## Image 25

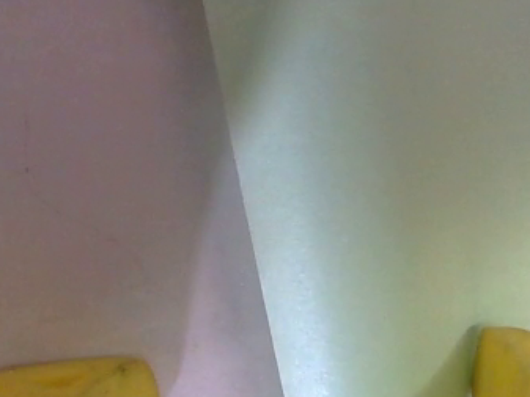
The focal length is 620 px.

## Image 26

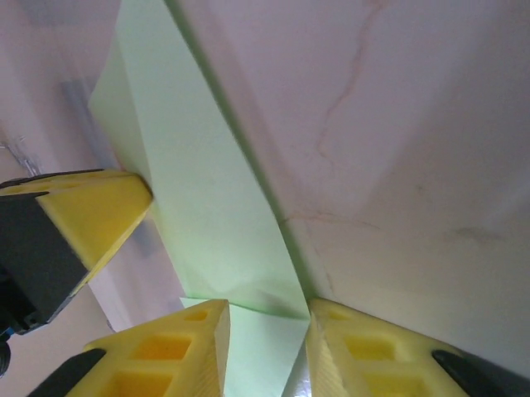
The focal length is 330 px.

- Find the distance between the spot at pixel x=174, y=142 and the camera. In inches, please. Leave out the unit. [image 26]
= 4.4
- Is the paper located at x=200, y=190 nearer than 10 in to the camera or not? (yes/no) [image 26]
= Yes.
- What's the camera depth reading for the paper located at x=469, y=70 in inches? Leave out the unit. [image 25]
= 3.4
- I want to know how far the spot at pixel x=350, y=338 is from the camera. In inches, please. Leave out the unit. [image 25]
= 4.0
